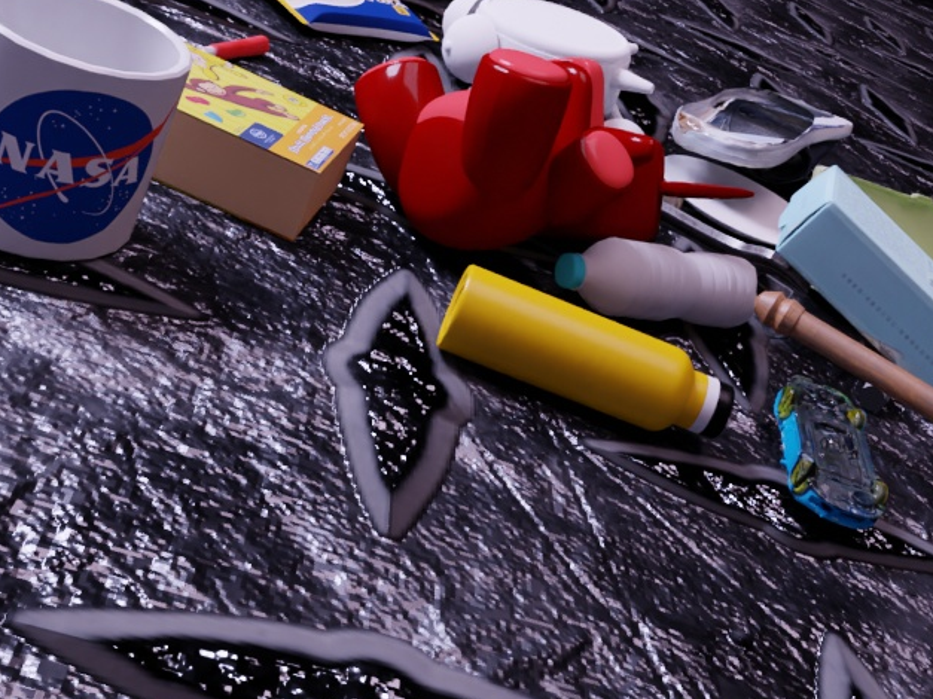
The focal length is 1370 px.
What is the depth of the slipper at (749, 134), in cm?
113.4
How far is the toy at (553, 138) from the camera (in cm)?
79.2
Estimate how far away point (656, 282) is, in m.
0.766
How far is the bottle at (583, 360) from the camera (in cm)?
66.2
